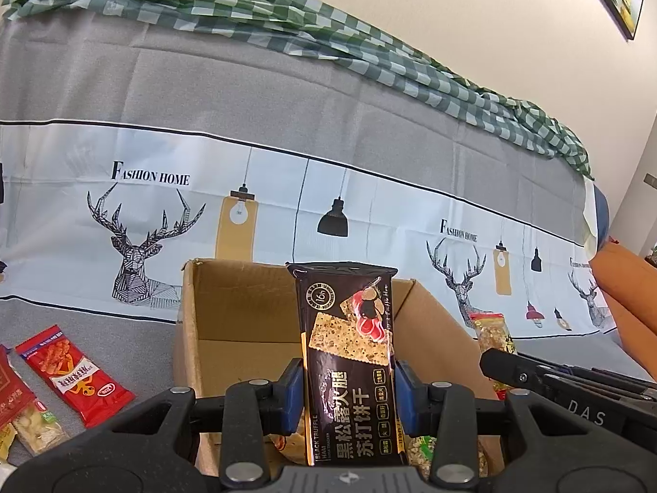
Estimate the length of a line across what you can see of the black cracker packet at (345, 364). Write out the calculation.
Physical span ≈ 3.7 cm
Edge pixels: (304, 366), (393, 362)
Span in pixels = √((393 - 304)² + (366 - 362)²) = 89 px
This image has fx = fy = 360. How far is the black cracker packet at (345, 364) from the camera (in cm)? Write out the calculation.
Distance from the camera = focal length × physical span / span in pixels = 360 × 3.7 / 89 = 15.0 cm
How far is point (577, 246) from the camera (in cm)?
106.6
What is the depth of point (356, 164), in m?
0.619
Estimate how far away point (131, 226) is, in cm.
44.9
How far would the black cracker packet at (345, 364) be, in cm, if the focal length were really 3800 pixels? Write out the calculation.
Distance from the camera = focal length × physical span / span in pixels = 3800 × 3.7 / 89 = 158.0 cm
